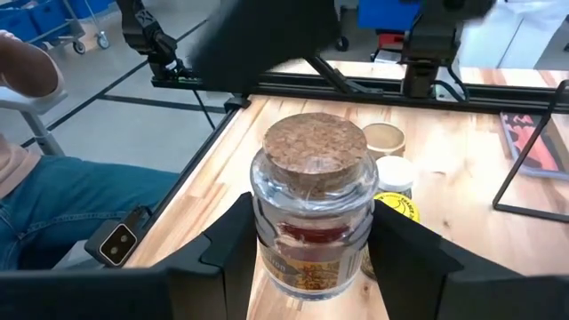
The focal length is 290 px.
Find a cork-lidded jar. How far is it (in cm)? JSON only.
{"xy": [313, 165], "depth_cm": 7.5}
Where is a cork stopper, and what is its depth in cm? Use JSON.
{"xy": [315, 146], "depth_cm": 8.1}
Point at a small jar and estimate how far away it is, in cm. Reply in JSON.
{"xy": [396, 170], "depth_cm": 31.3}
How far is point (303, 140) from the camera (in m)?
0.084
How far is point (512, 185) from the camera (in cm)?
41.2
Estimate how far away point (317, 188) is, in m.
0.075
